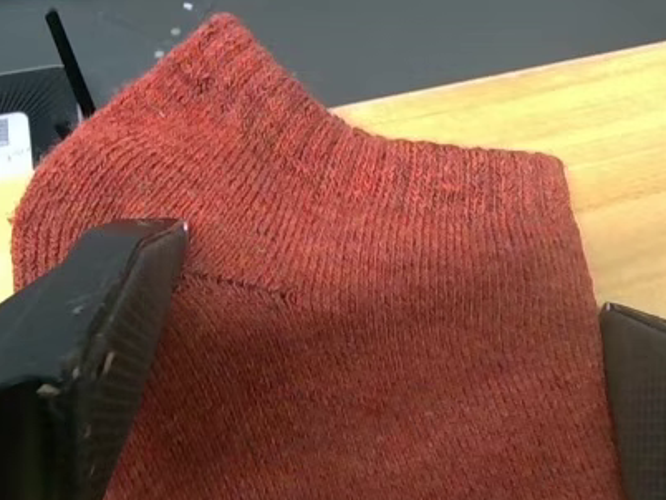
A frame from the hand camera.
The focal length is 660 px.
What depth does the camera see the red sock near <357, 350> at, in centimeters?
Approximately 10.6cm.

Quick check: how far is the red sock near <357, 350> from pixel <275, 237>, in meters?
Approximately 0.024m.

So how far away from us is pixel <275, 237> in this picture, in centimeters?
Approximately 11.2cm.

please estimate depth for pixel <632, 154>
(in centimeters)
Approximately 13.9cm.

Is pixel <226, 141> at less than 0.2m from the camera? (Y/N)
Y.

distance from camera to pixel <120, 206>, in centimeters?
Approximately 10.7cm.

